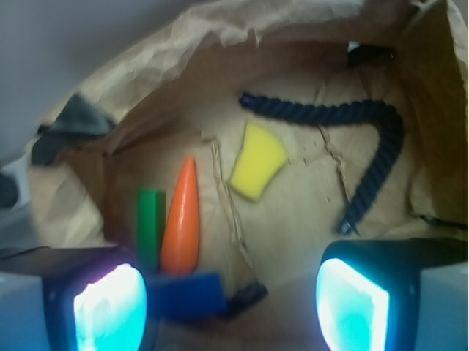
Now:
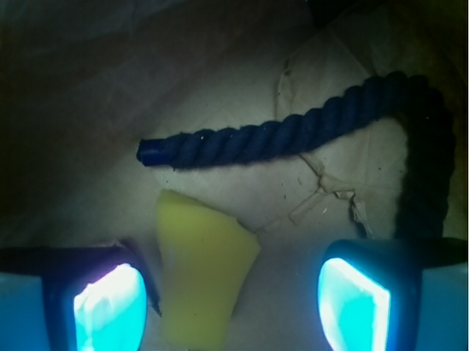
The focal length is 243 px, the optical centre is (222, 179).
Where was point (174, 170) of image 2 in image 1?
[254, 114]
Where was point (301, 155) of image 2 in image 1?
[320, 128]
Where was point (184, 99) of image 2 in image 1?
[270, 80]
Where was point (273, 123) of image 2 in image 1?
[312, 106]
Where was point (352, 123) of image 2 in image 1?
[350, 118]
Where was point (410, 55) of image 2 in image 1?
[391, 95]
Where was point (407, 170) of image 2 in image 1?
[374, 157]
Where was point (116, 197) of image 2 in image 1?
[217, 118]
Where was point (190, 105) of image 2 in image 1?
[272, 85]
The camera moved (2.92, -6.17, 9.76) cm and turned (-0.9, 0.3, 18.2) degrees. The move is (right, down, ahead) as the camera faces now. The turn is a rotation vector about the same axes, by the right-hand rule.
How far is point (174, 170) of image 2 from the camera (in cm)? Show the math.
Match in image 1: (254, 114)
Lens distortion: small
Without the rotation = (254, 114) rotated by (0.9, -0.3, -18.2) degrees = (230, 103)
Disparity in y = 103 - 170 = -67 px
Pixels from centre = 103 - 179 = -76 px
Depth = (focal length * move down - pixels from centre * move ahead) / disparity = (243 * (-6.17) - (-76) * 9.76) / (-67) = (-1499.31 - (-741.76)) / (-67) = -757.55 / (-67) = 11.3 cm
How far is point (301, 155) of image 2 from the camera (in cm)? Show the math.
Match in image 1: (320, 128)
Lens distortion: small
Without the rotation = (320, 128) rotated by (0.9, -0.3, -18.2) degrees = (298, 96)
Disparity in y = 96 - 155 = -59 px
Pixels from centre = 96 - 179 = -83 px
Depth = (focal length * move down - pixels from centre * move ahead) / disparity = (243 * (-6.17) - (-83) * 9.76) / (-59) = (-1499.31 - (-810.08)) / (-59) = -689.23 / (-59) = 11.7 cm
